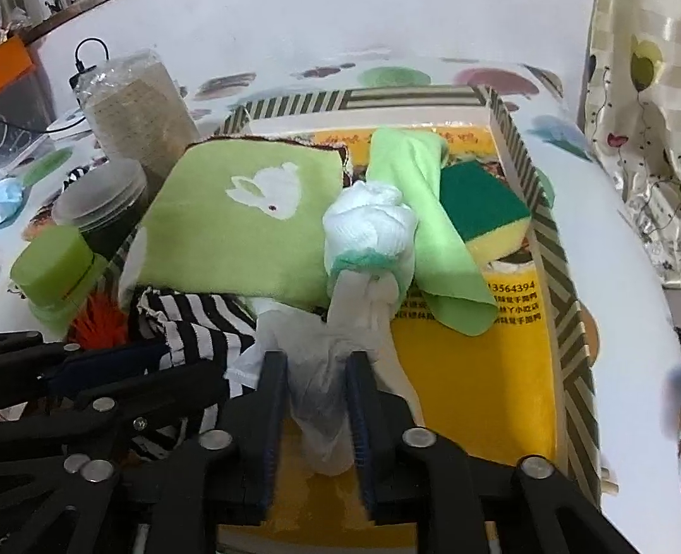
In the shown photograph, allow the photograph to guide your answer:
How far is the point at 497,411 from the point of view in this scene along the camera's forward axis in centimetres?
14.2

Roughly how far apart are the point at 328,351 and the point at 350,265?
0.03 metres

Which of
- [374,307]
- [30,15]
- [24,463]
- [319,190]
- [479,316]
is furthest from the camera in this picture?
[30,15]

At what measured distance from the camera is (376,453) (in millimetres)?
78

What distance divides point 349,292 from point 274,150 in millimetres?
112

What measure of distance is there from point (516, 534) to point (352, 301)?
0.09m

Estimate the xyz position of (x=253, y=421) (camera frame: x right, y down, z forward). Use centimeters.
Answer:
(-2.0, 3.5, 8.7)

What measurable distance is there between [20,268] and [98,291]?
0.171ft

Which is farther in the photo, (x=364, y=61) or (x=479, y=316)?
(x=364, y=61)

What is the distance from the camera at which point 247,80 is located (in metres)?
0.50

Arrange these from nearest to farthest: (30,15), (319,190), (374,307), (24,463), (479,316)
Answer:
(24,463) < (374,307) < (479,316) < (319,190) < (30,15)

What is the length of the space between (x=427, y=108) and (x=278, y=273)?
21.9 cm

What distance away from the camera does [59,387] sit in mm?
109

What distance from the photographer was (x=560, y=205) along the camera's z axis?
225mm

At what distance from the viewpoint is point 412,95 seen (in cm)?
29.9

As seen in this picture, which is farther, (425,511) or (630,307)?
(630,307)

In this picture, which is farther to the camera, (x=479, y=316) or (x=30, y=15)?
(x=30, y=15)

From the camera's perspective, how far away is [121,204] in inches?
7.95

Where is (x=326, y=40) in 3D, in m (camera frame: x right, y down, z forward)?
(-0.015, -0.345, 0.495)

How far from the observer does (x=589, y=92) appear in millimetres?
460

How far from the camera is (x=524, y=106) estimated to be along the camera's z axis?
1.064 ft

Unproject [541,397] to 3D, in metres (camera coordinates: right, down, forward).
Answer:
(0.084, 0.050, 0.140)

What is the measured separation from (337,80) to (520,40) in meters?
0.29
